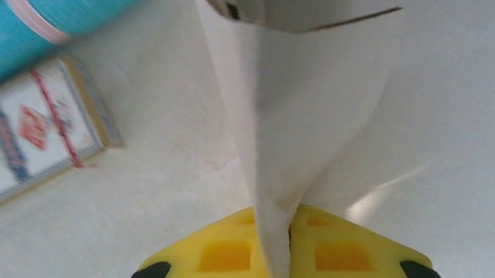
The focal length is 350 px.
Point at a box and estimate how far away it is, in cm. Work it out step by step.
Pixel: (56, 123)
Edge pixels: (16, 77), (61, 171)
Size in the image = √((61 − 16)² + (171 − 77)²) = 104 px
Real size ≈ 5.7 cm
Distance = focal length × real size ÷ size in the image = 350 × 5.7 ÷ 104 = 19.2 cm
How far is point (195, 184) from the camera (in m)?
0.20
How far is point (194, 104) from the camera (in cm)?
20.6
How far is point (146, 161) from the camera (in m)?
0.20
